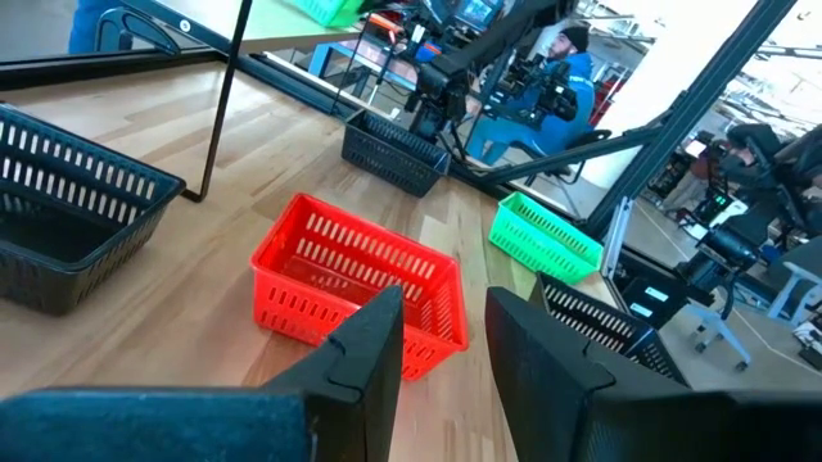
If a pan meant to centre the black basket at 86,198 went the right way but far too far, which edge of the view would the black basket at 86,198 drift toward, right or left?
right
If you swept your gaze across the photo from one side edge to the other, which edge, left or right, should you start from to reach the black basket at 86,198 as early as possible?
left
